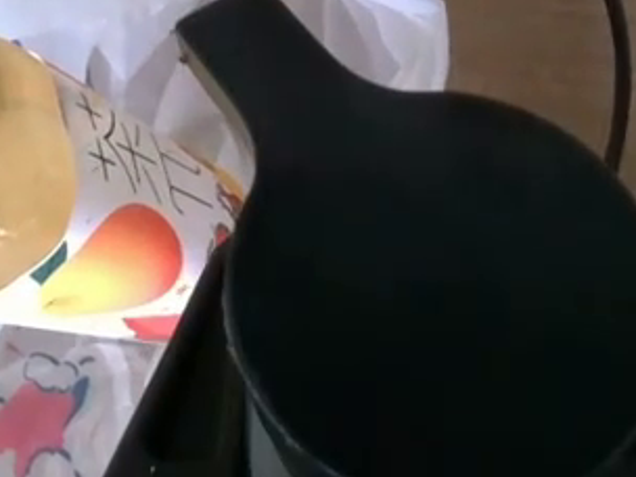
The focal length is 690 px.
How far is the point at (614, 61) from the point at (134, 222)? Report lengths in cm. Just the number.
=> 16.9
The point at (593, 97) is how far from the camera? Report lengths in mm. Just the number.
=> 234
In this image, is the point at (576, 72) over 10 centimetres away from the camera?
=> Yes.
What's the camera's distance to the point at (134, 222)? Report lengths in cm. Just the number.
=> 17.8
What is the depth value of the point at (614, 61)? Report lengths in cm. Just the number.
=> 23.5
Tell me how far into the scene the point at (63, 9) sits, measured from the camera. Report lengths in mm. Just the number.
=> 267
